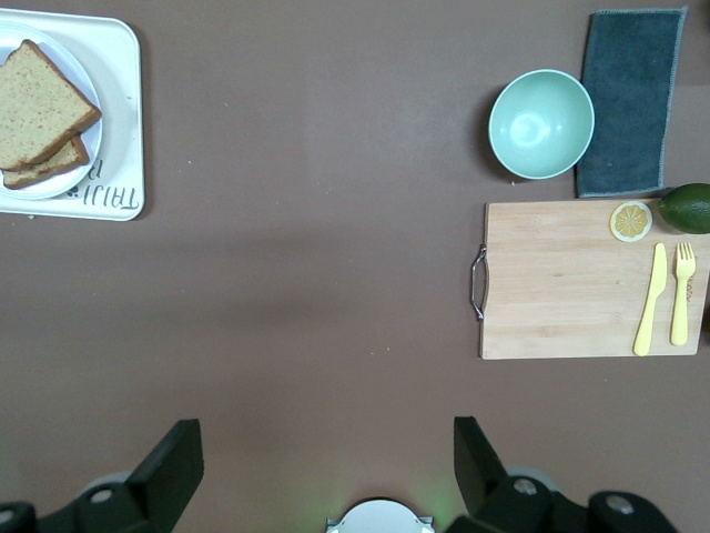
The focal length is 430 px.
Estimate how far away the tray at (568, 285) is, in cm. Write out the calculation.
Real size: about 23.6 cm
Edge pixels: (595, 200), (595, 355)
Size in pixels = 355 - 200 = 155 px
Distance from the camera = focal length * real size / size in pixels = 430 * 23.6 / 155 = 65.5 cm
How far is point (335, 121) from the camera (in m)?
0.590
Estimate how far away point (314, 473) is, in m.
0.708
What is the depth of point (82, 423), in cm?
69.0
